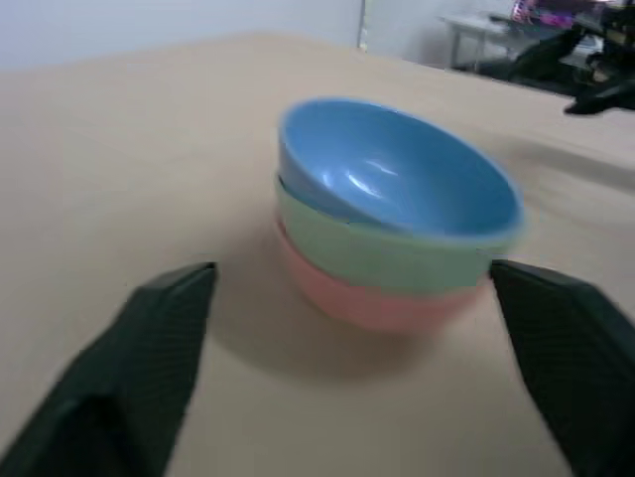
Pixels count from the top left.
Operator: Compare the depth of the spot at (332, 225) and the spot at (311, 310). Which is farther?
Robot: the spot at (311, 310)
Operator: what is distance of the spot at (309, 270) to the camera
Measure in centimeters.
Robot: around 18.8 cm
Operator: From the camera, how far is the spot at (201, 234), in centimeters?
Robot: around 26.5 cm
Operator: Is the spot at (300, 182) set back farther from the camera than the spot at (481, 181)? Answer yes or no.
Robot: no
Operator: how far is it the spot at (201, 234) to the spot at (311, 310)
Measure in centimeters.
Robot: around 10.2 cm
